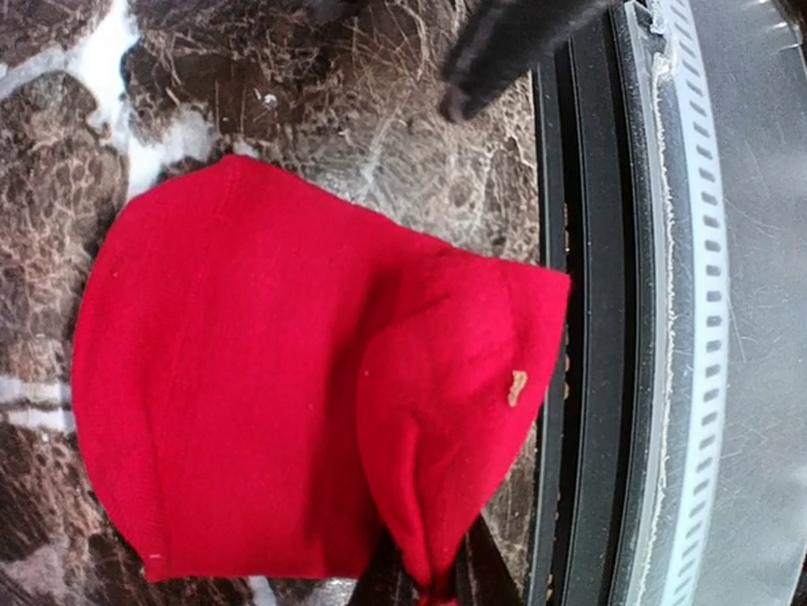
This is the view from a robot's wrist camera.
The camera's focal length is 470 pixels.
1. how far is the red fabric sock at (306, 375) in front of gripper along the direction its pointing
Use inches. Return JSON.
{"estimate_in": 0.3}
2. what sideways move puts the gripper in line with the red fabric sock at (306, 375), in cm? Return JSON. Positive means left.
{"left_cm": 2.4}
